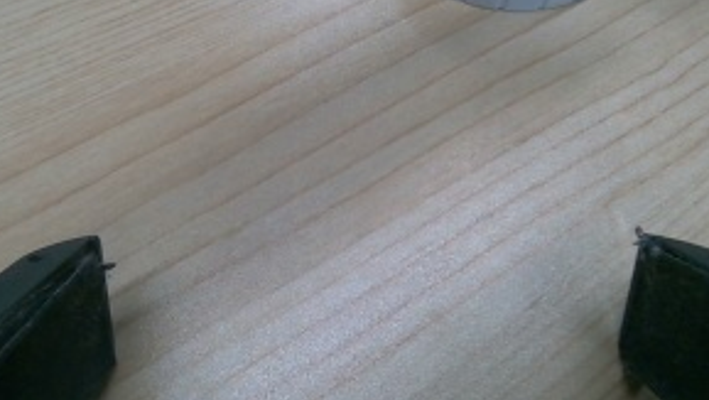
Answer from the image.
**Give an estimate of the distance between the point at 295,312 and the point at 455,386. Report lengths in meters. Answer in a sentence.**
The point at 295,312 and the point at 455,386 sit about 0.031 m from each other.

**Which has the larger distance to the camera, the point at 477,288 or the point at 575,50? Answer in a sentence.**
Seen from the camera, of the point at 477,288 and the point at 575,50 the further one is the point at 575,50.

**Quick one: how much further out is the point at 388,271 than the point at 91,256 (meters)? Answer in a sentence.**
The point at 388,271 is more remote from the camera than the point at 91,256 by 0.027 m.

